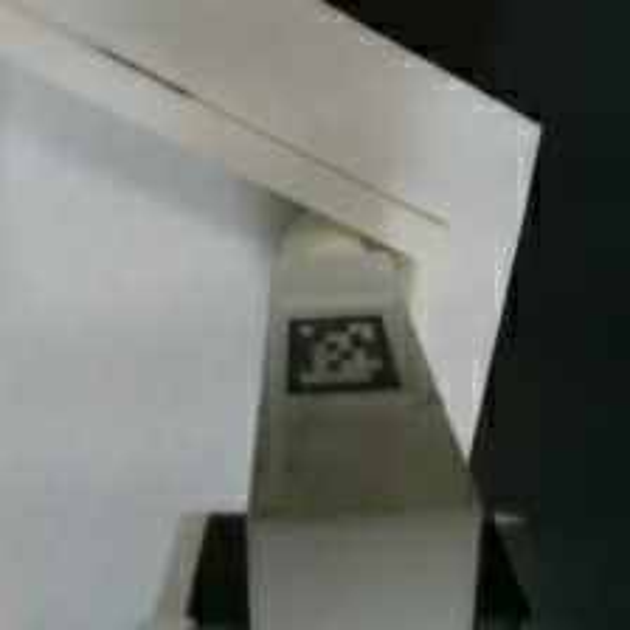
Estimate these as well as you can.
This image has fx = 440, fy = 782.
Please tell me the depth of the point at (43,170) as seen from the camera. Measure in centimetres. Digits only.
13.3
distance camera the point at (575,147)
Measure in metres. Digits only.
0.149
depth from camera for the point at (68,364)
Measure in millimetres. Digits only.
144
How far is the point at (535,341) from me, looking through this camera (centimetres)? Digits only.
16.0
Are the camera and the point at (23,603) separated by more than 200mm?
nope
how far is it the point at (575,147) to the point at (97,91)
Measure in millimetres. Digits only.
144
